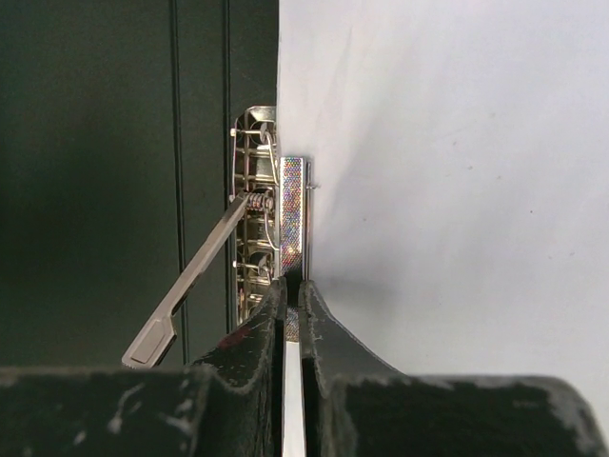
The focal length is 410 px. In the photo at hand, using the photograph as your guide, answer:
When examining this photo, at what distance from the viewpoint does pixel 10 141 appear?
0.170 metres

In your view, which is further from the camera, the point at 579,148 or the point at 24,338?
the point at 24,338

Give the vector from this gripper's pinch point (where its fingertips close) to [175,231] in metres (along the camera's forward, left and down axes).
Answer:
(0.013, 0.047, -0.020)

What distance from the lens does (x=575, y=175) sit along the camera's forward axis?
128 mm

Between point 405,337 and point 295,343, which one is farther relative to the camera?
point 405,337

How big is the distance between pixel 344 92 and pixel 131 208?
94mm

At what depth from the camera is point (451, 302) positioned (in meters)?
0.145

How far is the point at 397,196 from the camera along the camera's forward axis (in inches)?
5.54

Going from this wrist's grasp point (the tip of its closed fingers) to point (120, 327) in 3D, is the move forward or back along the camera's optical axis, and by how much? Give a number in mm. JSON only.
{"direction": "forward", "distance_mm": 29}

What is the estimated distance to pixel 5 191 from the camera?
17.6 centimetres

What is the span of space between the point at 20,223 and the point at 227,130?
10.5 centimetres

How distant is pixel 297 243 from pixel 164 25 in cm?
9.1

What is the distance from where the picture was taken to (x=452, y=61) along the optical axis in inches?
5.06

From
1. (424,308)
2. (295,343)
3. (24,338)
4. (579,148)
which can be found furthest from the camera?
(24,338)

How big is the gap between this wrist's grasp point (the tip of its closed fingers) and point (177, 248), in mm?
51

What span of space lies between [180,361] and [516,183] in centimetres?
14.7

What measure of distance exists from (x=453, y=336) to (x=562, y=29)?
10.4cm

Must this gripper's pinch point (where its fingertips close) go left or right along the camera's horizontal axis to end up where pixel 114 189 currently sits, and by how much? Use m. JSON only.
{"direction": "left", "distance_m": 0.072}

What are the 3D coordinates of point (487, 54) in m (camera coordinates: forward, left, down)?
(0.126, -0.056, -0.054)

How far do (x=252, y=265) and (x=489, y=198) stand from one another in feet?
0.283

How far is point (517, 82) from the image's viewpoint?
12.6cm

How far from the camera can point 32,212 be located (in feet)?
0.574

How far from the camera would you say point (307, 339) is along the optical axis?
0.092 meters

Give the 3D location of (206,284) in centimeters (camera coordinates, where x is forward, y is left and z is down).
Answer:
(16.4, 3.9, 2.2)

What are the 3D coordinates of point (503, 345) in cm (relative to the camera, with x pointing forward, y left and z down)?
(14.4, -7.1, 4.1)

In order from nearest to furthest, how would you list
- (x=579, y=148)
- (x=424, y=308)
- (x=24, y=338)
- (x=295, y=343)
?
(x=295, y=343), (x=579, y=148), (x=424, y=308), (x=24, y=338)

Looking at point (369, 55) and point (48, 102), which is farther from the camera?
point (48, 102)
